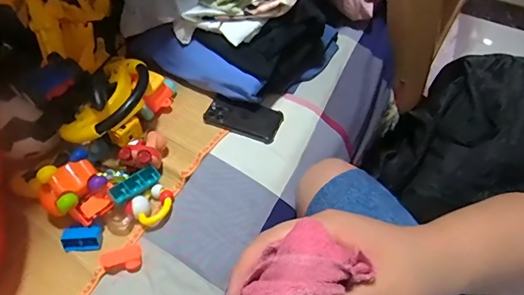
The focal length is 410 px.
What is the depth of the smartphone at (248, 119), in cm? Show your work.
Edge pixels: (209, 106), (278, 129)
Physical span across the view ≈ 14.0 cm
Span in the image = √((278 − 209)² + (129 − 106)²) = 73 px
Depth = focal length × physical span / span in the image = 410 × 14.0 / 73 = 78.6 cm
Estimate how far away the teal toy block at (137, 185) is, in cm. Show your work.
Edge pixels: (111, 199), (158, 171)
Physical span across the view ≈ 9.4 cm
Span in the image = √((158 − 111)² + (199 − 171)²) = 55 px
Depth = focal length × physical span / span in the image = 410 × 9.4 / 55 = 70.1 cm
